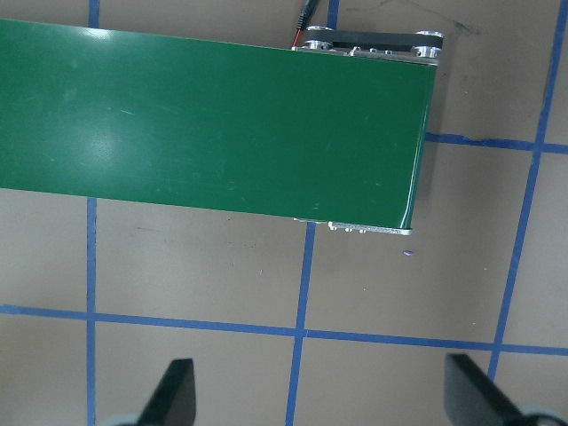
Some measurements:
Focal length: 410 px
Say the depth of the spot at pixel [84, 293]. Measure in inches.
19 in
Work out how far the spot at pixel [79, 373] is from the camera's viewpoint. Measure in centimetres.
49 cm
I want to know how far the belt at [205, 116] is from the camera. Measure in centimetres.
37 cm
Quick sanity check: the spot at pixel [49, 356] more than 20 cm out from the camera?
yes
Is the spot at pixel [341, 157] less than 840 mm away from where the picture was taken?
yes
